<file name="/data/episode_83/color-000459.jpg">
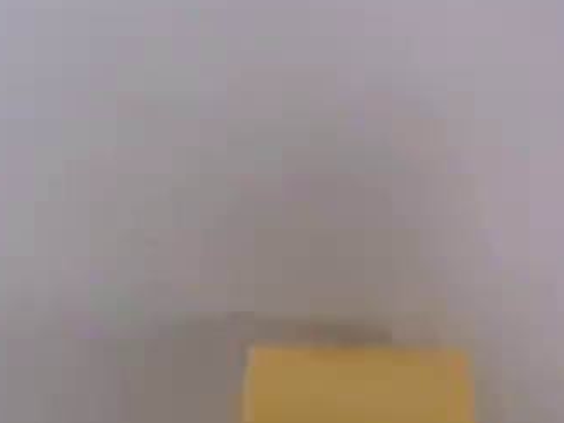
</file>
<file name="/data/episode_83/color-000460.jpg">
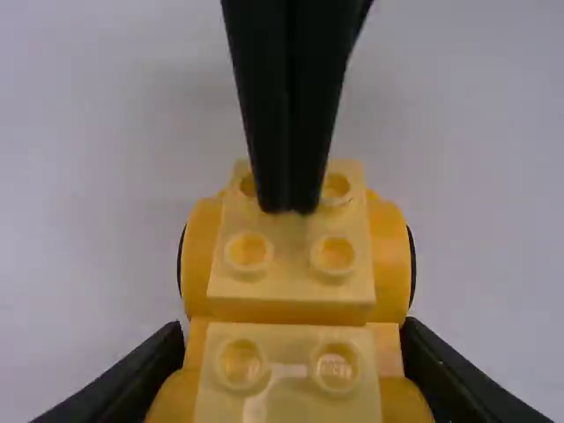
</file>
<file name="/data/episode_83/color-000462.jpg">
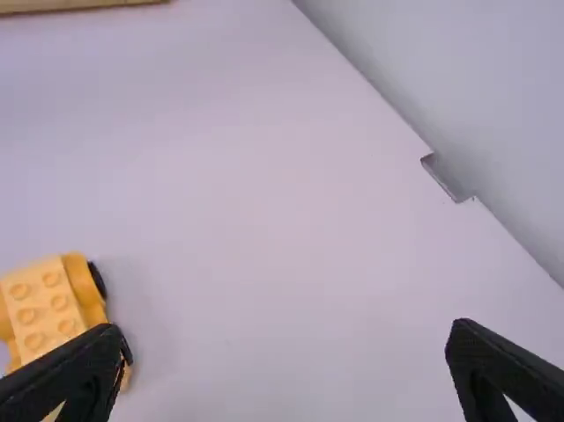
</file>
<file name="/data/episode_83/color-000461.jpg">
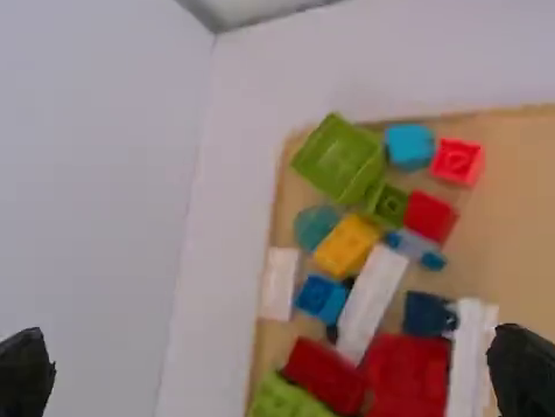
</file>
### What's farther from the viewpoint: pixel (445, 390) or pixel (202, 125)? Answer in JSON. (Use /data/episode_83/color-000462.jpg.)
{"estimate": "pixel (202, 125)"}

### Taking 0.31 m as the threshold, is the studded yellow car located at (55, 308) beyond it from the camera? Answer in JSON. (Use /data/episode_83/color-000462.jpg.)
{"estimate": false}

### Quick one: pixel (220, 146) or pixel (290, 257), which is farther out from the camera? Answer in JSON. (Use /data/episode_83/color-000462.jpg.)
{"estimate": "pixel (220, 146)"}

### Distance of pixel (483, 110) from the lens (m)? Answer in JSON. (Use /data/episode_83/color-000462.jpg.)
{"estimate_m": 0.361}

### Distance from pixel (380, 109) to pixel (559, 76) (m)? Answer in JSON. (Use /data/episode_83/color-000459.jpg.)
{"estimate_m": 0.030}

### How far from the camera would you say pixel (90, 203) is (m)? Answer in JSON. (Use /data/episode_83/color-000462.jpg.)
{"estimate_m": 0.276}

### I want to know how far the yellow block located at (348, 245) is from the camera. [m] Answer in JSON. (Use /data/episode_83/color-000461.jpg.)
{"estimate_m": 0.388}

